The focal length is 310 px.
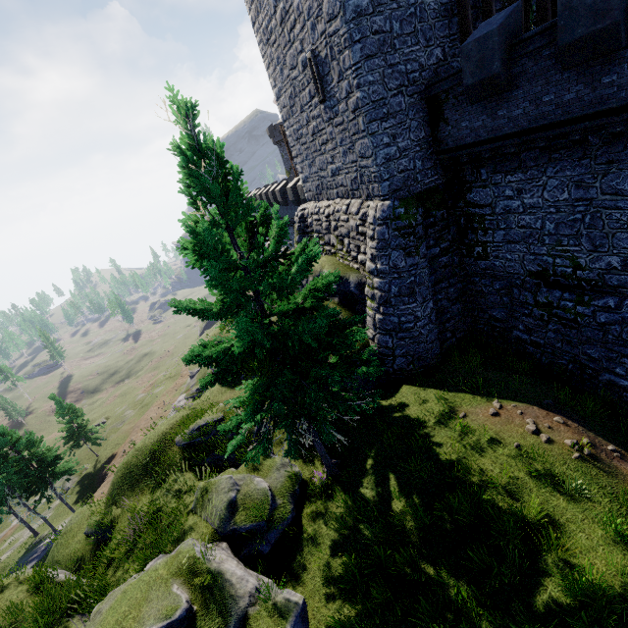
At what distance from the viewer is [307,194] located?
21.7m

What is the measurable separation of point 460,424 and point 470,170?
10372 millimetres

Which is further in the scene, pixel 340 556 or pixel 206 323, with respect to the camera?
pixel 206 323

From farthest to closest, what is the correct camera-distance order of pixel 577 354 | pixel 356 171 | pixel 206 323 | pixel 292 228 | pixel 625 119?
pixel 206 323
pixel 292 228
pixel 356 171
pixel 577 354
pixel 625 119

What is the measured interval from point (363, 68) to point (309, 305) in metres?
9.75

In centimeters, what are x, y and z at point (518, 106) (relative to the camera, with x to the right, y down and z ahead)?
(686, -696, 1052)

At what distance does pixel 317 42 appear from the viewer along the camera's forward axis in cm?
1343

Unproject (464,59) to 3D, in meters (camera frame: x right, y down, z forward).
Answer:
(5.18, -8.75, 10.79)

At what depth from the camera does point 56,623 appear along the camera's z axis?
989 centimetres

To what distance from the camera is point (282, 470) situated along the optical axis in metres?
12.5

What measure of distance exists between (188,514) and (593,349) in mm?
16225

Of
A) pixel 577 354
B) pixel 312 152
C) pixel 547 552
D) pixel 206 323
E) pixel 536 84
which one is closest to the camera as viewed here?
pixel 547 552

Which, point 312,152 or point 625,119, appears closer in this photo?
point 625,119

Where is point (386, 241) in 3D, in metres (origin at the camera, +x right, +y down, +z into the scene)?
(3.20, -3.20, 13.95)

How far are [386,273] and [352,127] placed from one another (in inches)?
259

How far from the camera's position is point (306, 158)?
19.3 m

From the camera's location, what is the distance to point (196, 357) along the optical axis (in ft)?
29.5

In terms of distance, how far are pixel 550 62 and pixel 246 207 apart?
395 inches

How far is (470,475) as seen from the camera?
974cm

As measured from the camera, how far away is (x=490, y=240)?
14281 mm

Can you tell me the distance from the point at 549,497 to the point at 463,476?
6.88ft

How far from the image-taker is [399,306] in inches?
562

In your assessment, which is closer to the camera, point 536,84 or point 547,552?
point 547,552
